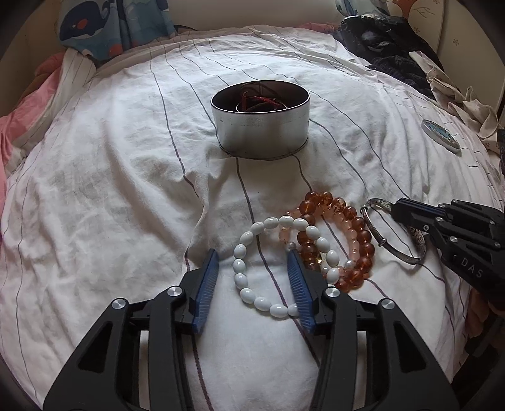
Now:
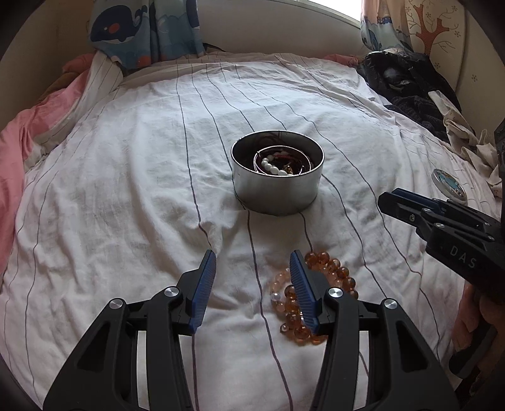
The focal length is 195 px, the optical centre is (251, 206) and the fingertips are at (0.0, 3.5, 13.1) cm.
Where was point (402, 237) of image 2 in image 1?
[403, 178]
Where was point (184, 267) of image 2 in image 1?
[171, 224]
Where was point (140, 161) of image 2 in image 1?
[118, 130]
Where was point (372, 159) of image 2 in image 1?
[359, 106]
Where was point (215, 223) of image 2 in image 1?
[201, 171]
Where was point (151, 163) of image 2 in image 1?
[129, 131]
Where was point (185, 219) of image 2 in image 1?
[168, 173]
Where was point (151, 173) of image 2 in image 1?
[129, 139]
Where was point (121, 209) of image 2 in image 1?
[100, 177]
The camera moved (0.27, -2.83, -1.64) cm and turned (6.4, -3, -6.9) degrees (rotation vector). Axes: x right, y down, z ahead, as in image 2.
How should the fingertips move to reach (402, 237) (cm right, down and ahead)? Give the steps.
Match in image 1: (403, 178)
Lens distortion: noticeable, but triangulation still works here
Corrected for the turn = (403, 178) rotated by (-6.4, 3, 6.9) degrees = (420, 219)
Parallax in x = 420 - 402 = 18 px
Pixels from centre = 420 - 251 = 169 px
Depth = (focal length · move right - pixels from centre · move ahead) / parallax = (195 · 0.27 - 169 · (-1.64)) / 18 = (52.65 - (-277.16)) / 18 = 329.81 / 18 = 18.3 cm
Right of the camera ≈ 18.5 cm
Down from the camera ≈ 3.9 cm
From the fingertips = (right, down, depth) - fingertips = (18.5, 3.9, 18.3) - (0.0, 3.5, 13.1) = (18.5, 0.4, 5.2) cm
Between the fingers? no
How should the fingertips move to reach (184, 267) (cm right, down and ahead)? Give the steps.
Match in image 1: (171, 224)
Lens distortion: too large to triangulate
Estimated depth ≈ 13.8 cm
Right of the camera ≈ -5.1 cm
Down from the camera ≈ 4.7 cm
From the fingertips = (right, down, depth) - fingertips = (-5.1, 4.7, 13.8) - (0.0, 3.5, 13.1) = (-5.1, 1.2, 0.7) cm
Between the fingers? no
